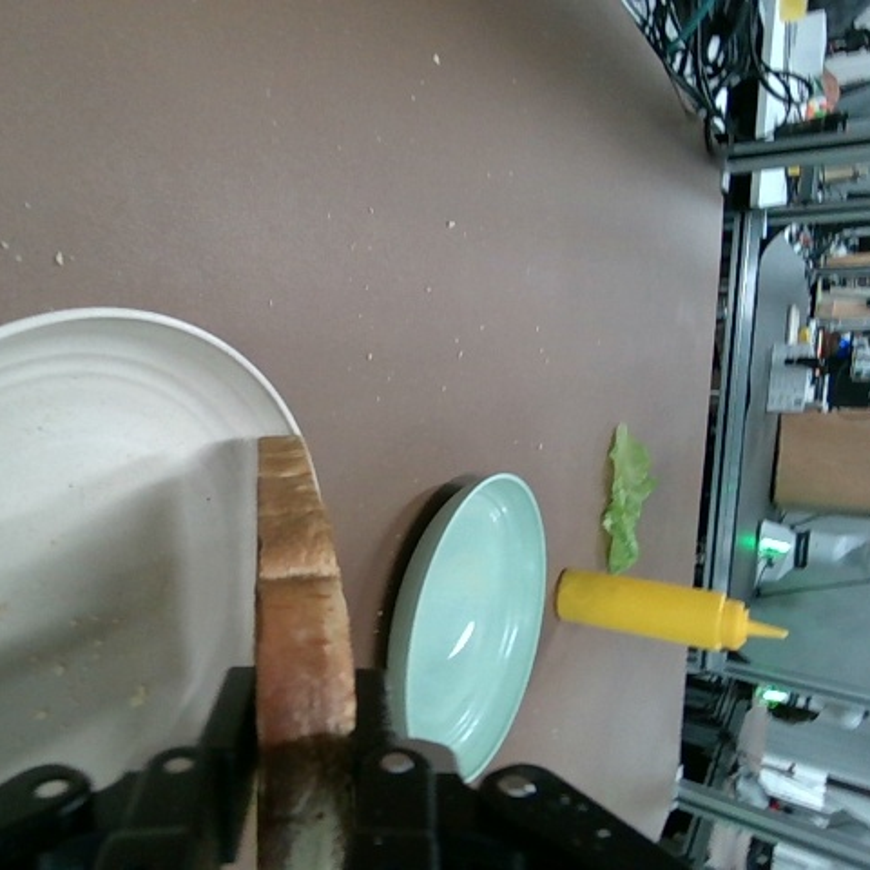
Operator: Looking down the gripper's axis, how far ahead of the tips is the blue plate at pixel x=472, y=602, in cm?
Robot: about 32.2 cm
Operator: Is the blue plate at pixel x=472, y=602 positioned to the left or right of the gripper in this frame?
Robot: right
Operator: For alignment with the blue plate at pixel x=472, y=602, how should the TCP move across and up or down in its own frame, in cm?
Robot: 9.5 cm right, then 7.8 cm down
